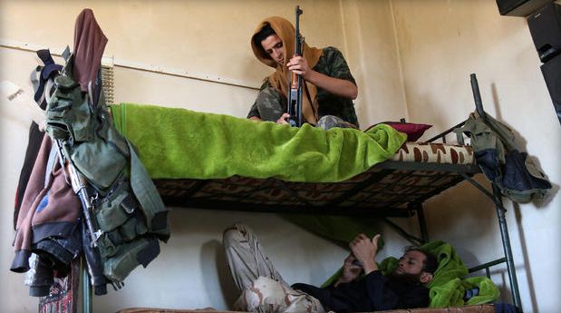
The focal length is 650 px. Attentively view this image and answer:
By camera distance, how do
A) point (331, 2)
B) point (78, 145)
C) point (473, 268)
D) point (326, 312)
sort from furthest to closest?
point (331, 2)
point (473, 268)
point (326, 312)
point (78, 145)

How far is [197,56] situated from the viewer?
10.3 feet

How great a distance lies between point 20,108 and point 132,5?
0.75m

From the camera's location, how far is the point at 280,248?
2.97 metres

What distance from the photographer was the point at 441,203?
130 inches

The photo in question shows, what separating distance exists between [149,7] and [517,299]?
2103 millimetres

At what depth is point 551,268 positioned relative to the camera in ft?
8.88

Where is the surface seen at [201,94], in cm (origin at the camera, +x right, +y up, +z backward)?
(-37, 29, -305)

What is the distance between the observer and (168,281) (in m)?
2.65

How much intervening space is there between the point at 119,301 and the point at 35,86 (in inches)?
35.5

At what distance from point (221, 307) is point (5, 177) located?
101 cm

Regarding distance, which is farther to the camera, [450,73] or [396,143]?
[450,73]

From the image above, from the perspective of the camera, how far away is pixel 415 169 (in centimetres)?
255

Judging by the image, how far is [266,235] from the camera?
2.96 m

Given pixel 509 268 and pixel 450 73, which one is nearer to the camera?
pixel 509 268

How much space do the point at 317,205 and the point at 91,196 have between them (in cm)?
136

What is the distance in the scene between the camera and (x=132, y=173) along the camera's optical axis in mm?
1867

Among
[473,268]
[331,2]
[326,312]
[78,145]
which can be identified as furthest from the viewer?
[331,2]

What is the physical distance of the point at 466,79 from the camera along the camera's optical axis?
3.23m

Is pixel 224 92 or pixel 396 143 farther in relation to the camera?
pixel 224 92

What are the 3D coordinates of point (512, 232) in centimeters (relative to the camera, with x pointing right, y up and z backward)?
(103, -34, -289)

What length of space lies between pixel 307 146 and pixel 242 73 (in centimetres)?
104

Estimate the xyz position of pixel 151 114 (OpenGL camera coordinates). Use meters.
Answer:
(-0.41, 0.13, -2.05)
